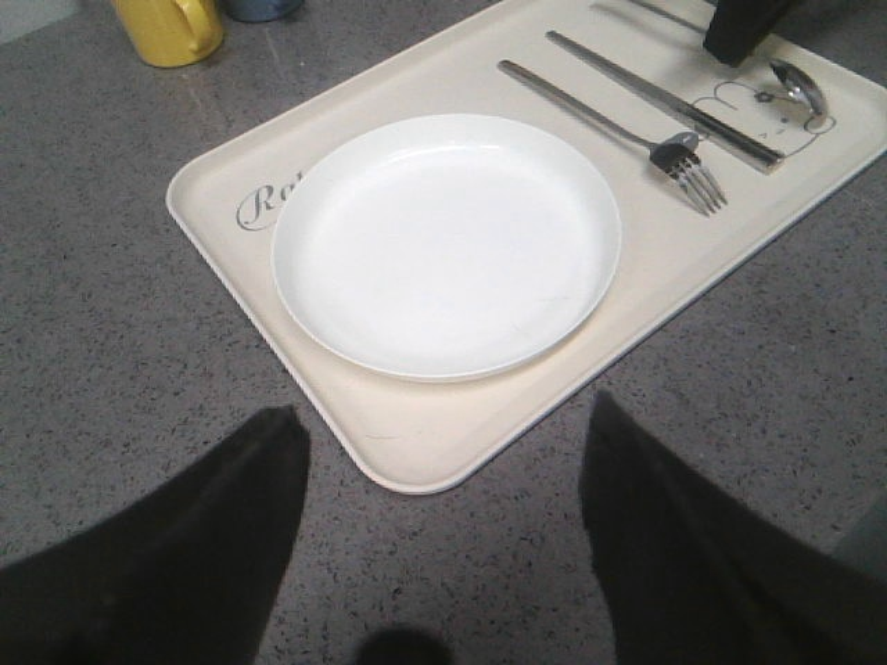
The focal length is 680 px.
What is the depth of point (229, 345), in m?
0.35
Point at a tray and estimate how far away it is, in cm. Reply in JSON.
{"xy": [417, 437], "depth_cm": 31.2}
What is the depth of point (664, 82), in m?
0.45
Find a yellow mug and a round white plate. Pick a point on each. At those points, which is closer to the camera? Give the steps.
Yellow mug: pixel (173, 33), depth ≈ 48.7 cm
Round white plate: pixel (448, 243), depth ≈ 37.8 cm
Compare the depths: 37.8 < 48.7
Closer to the camera: round white plate
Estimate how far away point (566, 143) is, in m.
0.40
